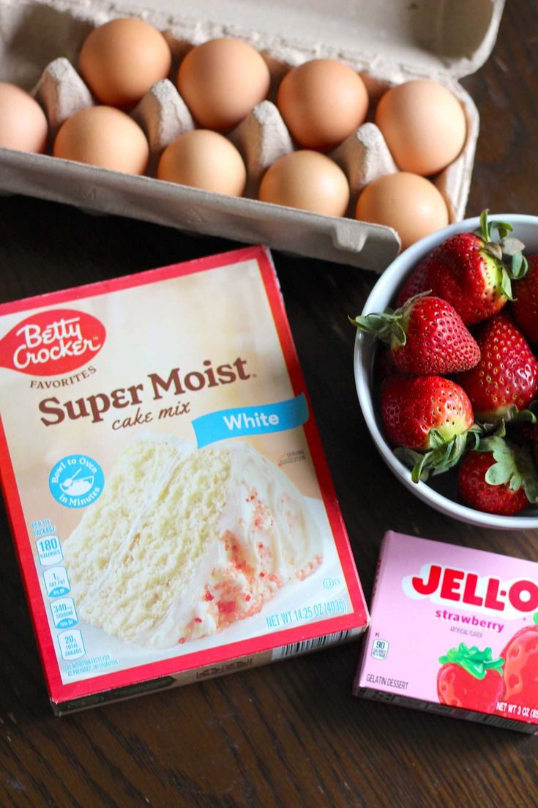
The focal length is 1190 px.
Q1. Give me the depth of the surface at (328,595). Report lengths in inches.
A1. around 20.7 in

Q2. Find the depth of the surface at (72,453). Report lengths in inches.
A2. around 21.3 in

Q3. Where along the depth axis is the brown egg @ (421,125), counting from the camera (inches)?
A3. around 21.7 in

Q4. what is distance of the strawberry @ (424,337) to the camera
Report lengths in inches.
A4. around 19.6 in

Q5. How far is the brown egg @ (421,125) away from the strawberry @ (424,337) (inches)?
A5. around 4.5 in

